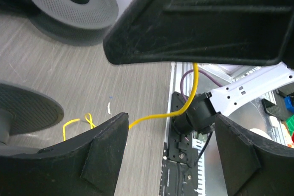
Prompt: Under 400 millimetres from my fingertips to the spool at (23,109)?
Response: Yep.

